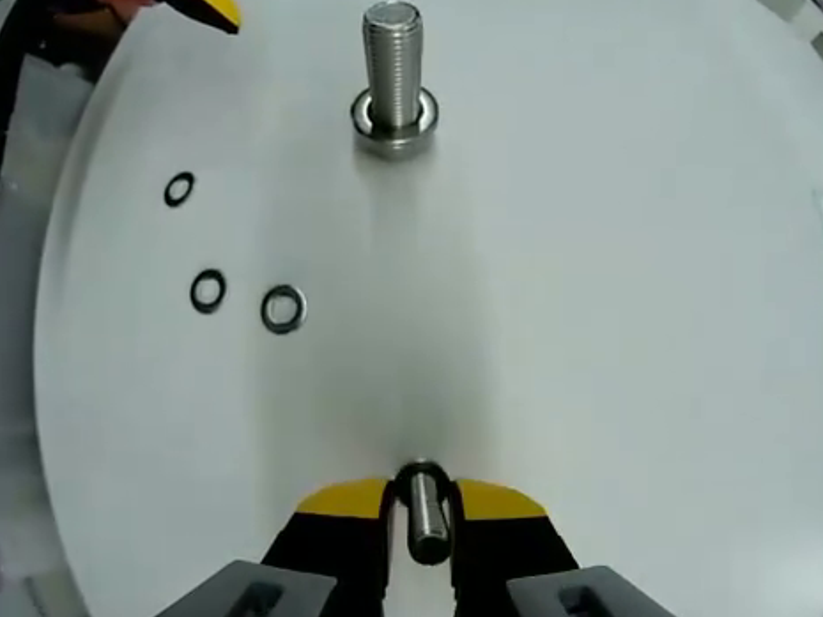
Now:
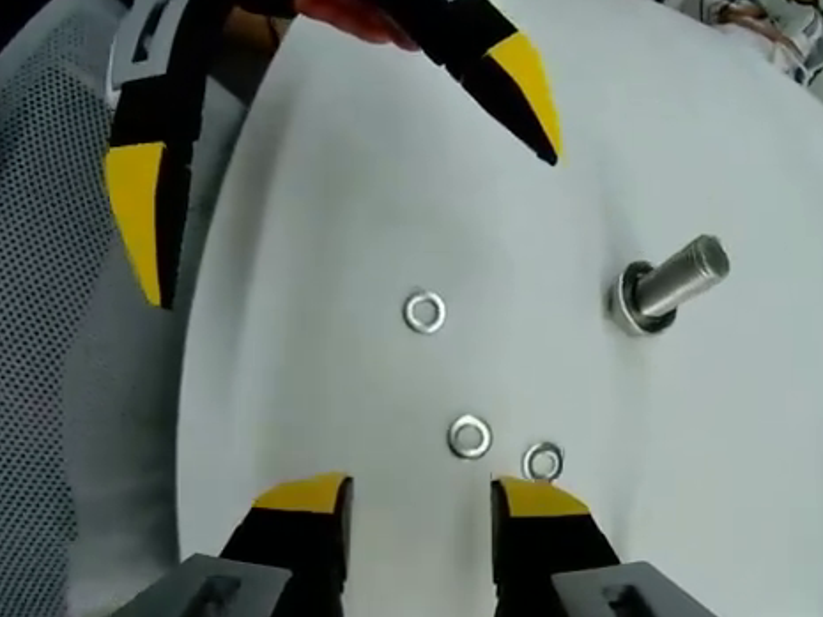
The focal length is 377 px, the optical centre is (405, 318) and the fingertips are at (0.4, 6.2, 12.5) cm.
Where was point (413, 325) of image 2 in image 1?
[172, 201]
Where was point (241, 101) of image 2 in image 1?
[89, 82]
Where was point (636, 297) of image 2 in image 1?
[376, 119]
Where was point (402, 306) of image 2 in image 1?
[166, 189]
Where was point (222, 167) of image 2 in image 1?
[69, 138]
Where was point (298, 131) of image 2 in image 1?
[126, 88]
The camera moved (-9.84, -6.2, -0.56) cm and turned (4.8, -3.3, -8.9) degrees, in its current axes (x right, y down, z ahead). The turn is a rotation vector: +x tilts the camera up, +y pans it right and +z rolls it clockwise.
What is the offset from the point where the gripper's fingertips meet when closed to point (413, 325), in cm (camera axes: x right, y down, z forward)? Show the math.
In image 1: (172, 201)
Lens distortion: too large to triangulate
Depth ≈ 16.9 cm
Right of the camera = (x − centre x) × depth ÷ focal length = (413 − 405) × 16.9 ÷ 377 = 0.4 cm
Down from the camera = (y − centre y) × depth ÷ focal length = (325 − 318) × 16.9 ÷ 377 = 0.3 cm
From the fingertips = (right, down, depth) − fingertips = (0.4, 0.3, 16.9) − (0.4, 6.2, 12.5) = (0.0, -5.9, 4.4) cm
Would the fingertips close on that exact spot? no
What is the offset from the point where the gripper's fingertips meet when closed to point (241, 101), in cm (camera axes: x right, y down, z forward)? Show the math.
In image 1: (89, 82)
Lens distortion: too large to triangulate
Depth ≈ 21.4 cm
Right of the camera ≈ -11.5 cm
Down from the camera ≈ -15.2 cm
From the fingertips = (right, down, depth) − fingertips = (-11.5, -15.2, 21.4) − (0.4, 6.2, 12.5) = (-11.9, -21.4, 8.9) cm
Would the fingertips close on that exact spot? no
